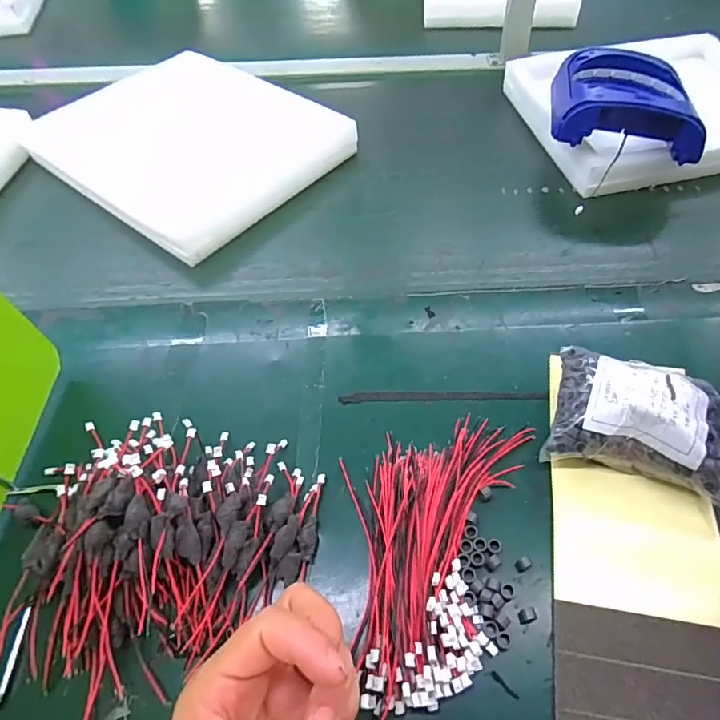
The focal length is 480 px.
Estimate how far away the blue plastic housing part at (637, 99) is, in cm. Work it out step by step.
Edges: (550, 102), (705, 129)
Real size ≈ 19.3 cm
Size in the image = √((705 − 550)² + (129 − 102)²) = 157 px
Distance = focal length × real size ÷ size in the image = 480 × 19.3 ÷ 157 = 59.0 cm
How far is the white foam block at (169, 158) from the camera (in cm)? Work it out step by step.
Edges: (23, 133), (356, 152)
Real size ≈ 44.9 cm
Size in the image = √((356 − 23)² + (152 − 133)²) = 334 px
Distance = focal length × real size ÷ size in the image = 480 × 44.9 ÷ 334 = 64.5 cm
